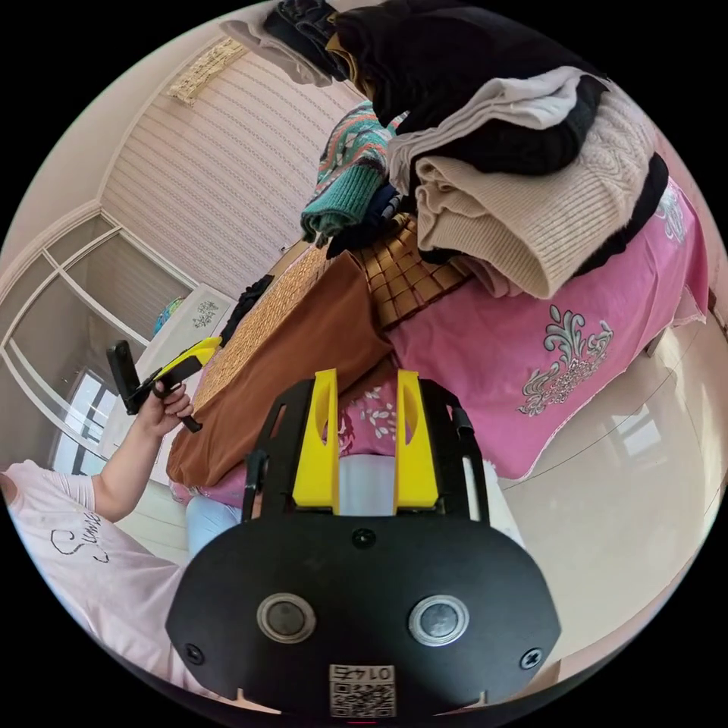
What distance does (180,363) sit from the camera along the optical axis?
302 mm

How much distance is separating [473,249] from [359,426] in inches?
7.47

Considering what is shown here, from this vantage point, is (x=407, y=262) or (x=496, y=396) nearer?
(x=496, y=396)

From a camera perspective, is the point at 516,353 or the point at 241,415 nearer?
the point at 516,353

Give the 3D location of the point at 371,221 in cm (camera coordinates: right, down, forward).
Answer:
(1.1, -24.4, 29.6)

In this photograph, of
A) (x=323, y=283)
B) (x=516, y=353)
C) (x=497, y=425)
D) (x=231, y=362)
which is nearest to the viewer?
(x=516, y=353)

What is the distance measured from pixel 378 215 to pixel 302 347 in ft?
0.809

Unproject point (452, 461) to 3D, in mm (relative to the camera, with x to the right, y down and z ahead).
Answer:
(31, 32, 68)

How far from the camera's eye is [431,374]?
0.174 m

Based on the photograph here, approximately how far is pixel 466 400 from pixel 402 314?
0.105 meters

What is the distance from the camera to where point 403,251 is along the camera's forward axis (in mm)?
276

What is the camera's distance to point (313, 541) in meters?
0.042

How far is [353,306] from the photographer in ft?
0.782

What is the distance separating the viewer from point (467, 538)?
1.61 inches

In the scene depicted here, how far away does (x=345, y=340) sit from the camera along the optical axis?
23.0 centimetres

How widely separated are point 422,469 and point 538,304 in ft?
0.542

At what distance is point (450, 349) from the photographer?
0.167 metres

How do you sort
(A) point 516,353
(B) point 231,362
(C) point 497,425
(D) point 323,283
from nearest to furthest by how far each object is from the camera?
(A) point 516,353 → (C) point 497,425 → (D) point 323,283 → (B) point 231,362

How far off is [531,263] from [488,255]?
0.100 ft

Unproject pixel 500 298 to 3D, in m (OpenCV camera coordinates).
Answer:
(0.111, -0.060, 0.147)

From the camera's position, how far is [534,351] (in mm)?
143

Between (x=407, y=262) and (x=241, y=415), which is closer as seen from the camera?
(x=407, y=262)

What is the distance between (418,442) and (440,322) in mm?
131
